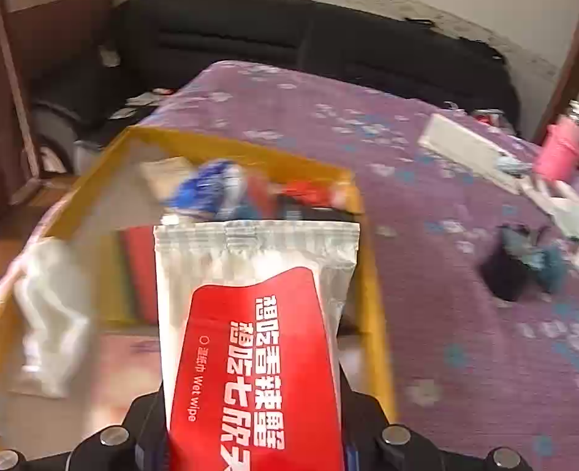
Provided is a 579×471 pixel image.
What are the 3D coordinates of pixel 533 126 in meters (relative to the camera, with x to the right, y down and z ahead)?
(1.381, -0.635, 1.736)

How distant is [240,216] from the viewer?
11.88 inches

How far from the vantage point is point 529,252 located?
0.327 m

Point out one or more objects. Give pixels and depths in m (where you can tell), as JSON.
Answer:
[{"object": "yellow box", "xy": [371, 246]}, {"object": "red-and-white wet-wipe pack", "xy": [258, 381], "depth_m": 0.087}]

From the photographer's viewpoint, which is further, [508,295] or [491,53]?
[491,53]

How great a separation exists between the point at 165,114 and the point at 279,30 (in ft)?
3.801

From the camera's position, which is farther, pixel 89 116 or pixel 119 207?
pixel 89 116

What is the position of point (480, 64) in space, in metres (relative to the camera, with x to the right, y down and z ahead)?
(0.872, -0.781, 1.429)

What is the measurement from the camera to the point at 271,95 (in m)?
0.613

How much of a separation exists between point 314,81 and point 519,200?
1.449 ft

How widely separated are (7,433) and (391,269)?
325mm

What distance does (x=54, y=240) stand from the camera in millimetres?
210

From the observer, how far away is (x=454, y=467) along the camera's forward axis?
0.221ft

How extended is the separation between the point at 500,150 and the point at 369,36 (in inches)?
39.20

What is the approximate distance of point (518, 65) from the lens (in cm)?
155.7

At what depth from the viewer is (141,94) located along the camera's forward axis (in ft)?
4.577

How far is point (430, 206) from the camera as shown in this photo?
438mm

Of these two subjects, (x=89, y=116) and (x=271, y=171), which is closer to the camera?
(x=271, y=171)
